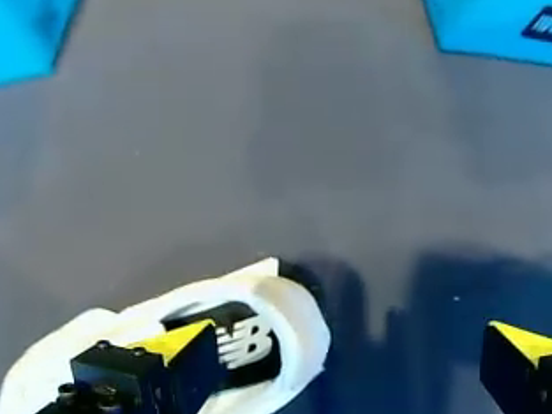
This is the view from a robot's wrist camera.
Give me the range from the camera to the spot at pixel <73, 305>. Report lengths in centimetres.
It's about 27.7 cm away.
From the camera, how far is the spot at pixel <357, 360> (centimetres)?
Approximately 26.7 cm.
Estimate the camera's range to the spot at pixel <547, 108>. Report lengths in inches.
Maybe 12.4 in.
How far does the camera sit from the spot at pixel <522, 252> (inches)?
Looks like 11.1 in.
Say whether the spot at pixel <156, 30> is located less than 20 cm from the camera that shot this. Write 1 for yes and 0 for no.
0
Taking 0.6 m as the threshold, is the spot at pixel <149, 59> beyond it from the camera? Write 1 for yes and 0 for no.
0
